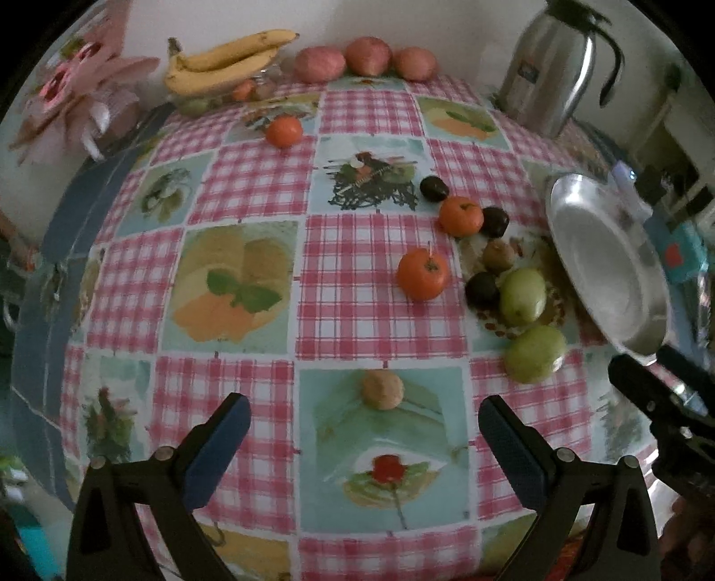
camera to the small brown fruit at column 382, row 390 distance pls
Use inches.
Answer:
about 6.3 inches
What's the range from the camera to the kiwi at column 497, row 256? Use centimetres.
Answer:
about 19.1 centimetres
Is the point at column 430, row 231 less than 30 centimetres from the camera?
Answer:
yes
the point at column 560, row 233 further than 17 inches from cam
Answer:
no
